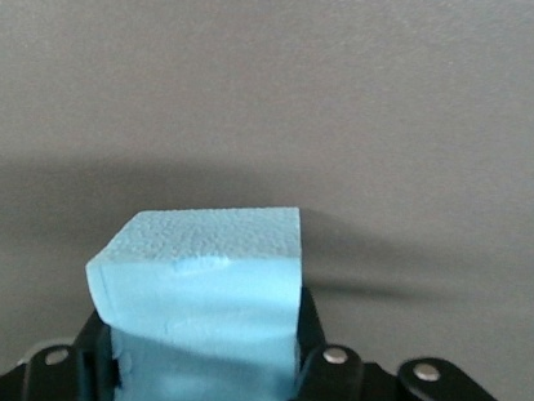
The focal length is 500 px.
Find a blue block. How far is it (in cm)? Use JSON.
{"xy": [196, 289], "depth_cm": 12.7}
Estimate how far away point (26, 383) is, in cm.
10.8
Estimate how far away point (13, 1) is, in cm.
19.2
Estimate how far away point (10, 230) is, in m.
0.203
